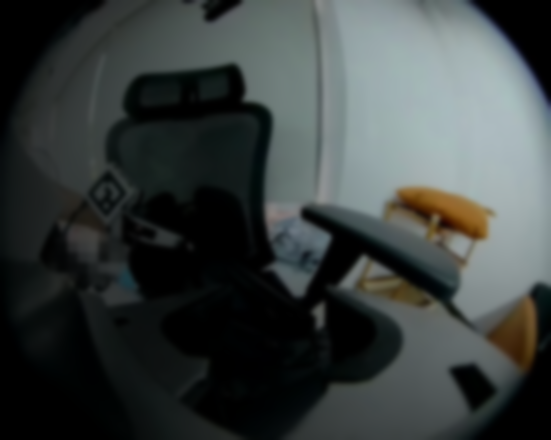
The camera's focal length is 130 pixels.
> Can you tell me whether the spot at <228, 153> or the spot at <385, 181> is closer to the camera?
the spot at <228, 153>
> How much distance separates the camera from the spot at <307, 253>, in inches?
roughly 20.7 inches
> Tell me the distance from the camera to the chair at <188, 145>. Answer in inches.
roughly 12.6 inches
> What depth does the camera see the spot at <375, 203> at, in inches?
roughly 19.5 inches
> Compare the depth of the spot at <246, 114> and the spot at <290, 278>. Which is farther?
the spot at <290, 278>
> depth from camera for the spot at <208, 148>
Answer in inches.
roughly 13.5 inches
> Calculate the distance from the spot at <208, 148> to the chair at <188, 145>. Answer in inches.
roughly 2.5 inches
